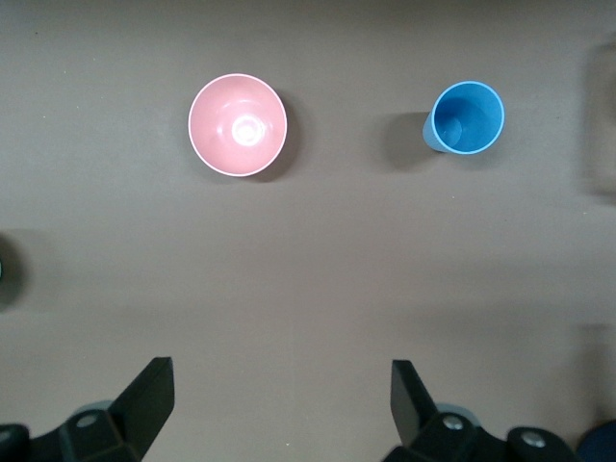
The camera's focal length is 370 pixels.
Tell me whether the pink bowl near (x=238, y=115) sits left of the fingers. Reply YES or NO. YES.
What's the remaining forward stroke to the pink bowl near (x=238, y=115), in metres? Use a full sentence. The approach-axis offset between the TCP and the pink bowl near (x=238, y=115) is 0.398 metres.
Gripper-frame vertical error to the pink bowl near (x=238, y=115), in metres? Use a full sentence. The up/down offset of the pink bowl near (x=238, y=115) from the tool axis, in the gripper frame, is 0.183 metres up.
